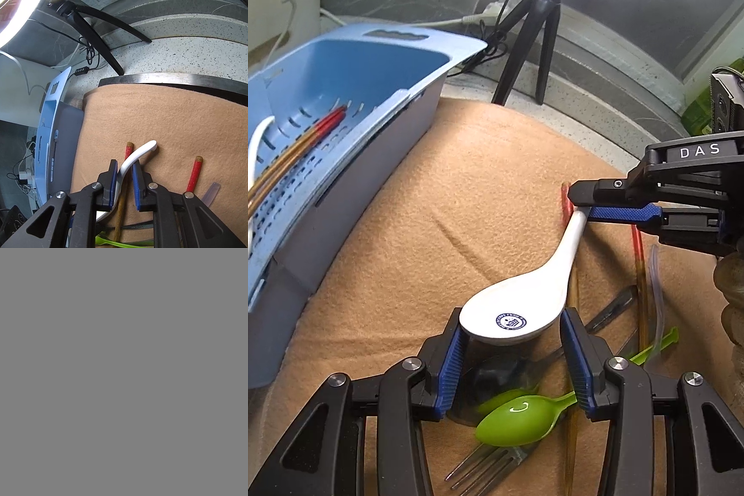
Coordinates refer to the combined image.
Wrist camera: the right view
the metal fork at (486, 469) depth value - 95 mm
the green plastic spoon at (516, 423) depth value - 96 mm
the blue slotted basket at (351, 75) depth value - 184 mm
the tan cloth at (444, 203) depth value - 157 mm
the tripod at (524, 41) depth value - 222 mm
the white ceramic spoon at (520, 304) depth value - 116 mm
